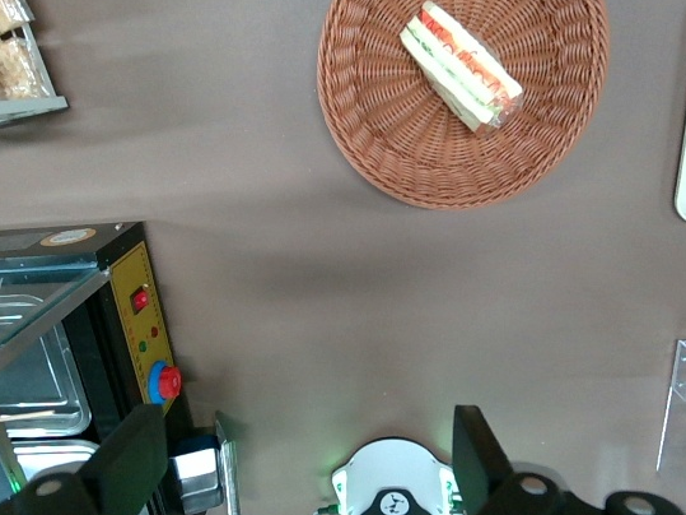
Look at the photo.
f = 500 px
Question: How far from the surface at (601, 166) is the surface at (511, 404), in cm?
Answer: ~35.3 centimetres

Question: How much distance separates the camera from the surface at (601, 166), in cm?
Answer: ~58.1 centimetres

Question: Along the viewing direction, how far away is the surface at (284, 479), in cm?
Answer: ~78.5 centimetres

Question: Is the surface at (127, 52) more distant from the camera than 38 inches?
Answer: Nope

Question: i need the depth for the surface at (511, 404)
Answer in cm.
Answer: ~71.1 centimetres

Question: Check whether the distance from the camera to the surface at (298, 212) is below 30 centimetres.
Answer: Nope

